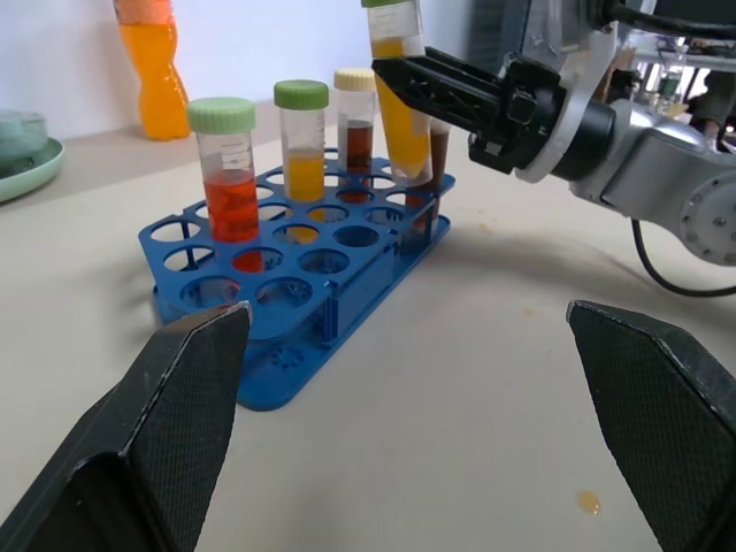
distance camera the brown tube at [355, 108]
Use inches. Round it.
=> 13
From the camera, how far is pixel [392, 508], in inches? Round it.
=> 7
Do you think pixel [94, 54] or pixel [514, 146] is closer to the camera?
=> pixel [514, 146]
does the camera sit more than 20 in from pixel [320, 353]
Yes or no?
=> no
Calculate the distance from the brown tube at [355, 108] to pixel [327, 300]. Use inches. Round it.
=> 7
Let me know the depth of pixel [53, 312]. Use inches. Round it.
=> 11
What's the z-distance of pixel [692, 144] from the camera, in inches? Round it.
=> 10
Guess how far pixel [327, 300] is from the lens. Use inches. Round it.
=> 9
